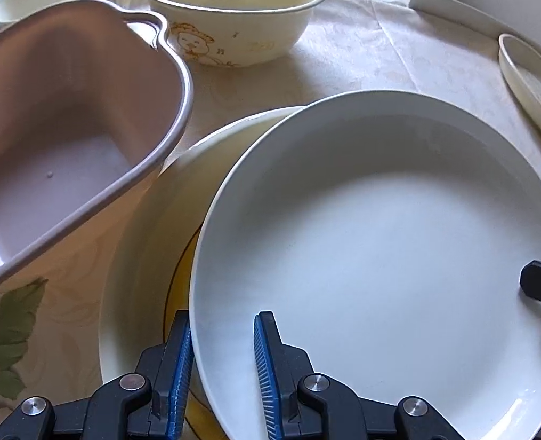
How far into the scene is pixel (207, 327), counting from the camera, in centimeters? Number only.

10.8

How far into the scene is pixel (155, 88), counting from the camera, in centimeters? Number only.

12.8

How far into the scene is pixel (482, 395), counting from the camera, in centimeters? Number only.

11.2

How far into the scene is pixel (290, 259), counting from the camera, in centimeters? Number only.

13.6

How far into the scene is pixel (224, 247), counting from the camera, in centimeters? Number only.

12.3

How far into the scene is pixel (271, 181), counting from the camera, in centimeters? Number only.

13.7

